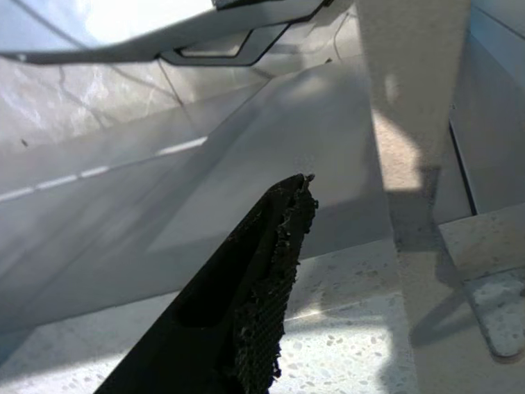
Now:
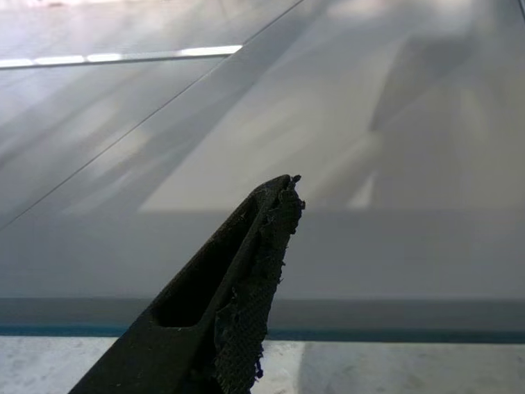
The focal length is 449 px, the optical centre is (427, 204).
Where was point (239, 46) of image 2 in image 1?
[205, 138]
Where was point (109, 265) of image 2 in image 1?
[132, 285]
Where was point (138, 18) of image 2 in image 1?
[116, 138]
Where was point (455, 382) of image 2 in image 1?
[362, 257]
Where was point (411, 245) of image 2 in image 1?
[347, 220]
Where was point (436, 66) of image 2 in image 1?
[364, 113]
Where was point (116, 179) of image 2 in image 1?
[125, 240]
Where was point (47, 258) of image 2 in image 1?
[84, 293]
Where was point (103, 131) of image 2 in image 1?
[106, 216]
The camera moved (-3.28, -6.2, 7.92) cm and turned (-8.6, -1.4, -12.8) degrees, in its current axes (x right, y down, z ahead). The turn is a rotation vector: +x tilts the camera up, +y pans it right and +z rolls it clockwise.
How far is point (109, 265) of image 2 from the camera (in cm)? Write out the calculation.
Same point in image 1: (132, 285)
Lens distortion: small
Corrected for the turn = (132, 285) rotated by (8.6, 1.4, 12.8) degrees = (146, 152)
Disparity in y = 152 − 265 = -113 px
Pixels from centre = 152 − 204 = -52 px
Depth = (focal length × move down − pixels from centre × move ahead) ÷ disparity = (449 × (-6.2) − (-52) × 7.92) ÷ (-113) = (-2783.8 − (-411.84)) ÷ (-113) = -2371.96 ÷ (-113) = 21.0 cm
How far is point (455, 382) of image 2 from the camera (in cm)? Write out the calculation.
Same point in image 1: (362, 257)
Lens distortion: small
Corrected for the turn = (362, 257) rotated by (8.6, 1.4, 12.8) degrees = (371, 175)
Disparity in y = 175 − 382 = -207 px
Pixels from centre = 175 − 204 = -29 px
Depth = (focal length × move down − pixels from centre × move ahead) ÷ disparity = (449 × (-6.2) − (-29) × 7.92) ÷ (-207) = (-2783.8 − (-229.68)) ÷ (-207) = -2554.12 ÷ (-207) = 12.3 cm
